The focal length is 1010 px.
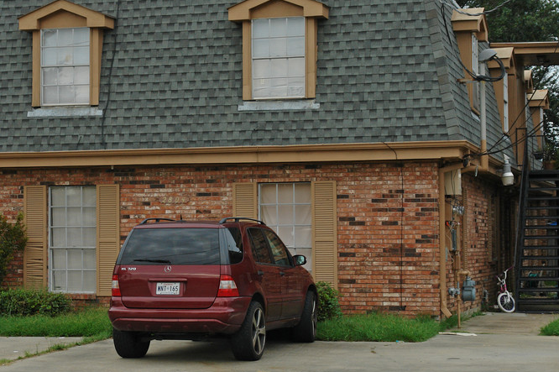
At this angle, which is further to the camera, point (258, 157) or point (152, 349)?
point (258, 157)

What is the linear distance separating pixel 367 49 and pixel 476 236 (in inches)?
195

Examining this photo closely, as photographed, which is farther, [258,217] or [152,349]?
[258,217]

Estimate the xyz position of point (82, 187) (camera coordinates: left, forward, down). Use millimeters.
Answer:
(3560, 18175, 33)

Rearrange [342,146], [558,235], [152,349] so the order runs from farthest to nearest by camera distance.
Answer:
[558,235], [342,146], [152,349]

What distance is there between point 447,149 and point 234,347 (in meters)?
5.58

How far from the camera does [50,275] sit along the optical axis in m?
18.2

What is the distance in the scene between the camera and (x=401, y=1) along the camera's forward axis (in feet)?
57.2

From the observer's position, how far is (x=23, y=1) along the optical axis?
749 inches

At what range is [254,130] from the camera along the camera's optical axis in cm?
1717

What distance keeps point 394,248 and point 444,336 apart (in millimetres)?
1830

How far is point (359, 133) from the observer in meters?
16.7

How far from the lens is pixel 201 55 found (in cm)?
1793

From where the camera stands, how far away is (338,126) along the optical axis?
55.3ft

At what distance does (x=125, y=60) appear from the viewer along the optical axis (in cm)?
1824

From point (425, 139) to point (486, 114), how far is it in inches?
159

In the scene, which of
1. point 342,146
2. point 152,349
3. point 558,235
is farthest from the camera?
point 558,235

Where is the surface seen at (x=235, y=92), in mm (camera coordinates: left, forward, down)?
(767, 17599, -1623)

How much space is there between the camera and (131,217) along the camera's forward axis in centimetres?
1786

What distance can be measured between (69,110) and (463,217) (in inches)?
291

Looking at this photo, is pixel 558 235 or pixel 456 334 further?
pixel 558 235

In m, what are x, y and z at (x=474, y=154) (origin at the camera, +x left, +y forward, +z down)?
(-3.34, 17.58, -0.54)

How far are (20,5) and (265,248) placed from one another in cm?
838
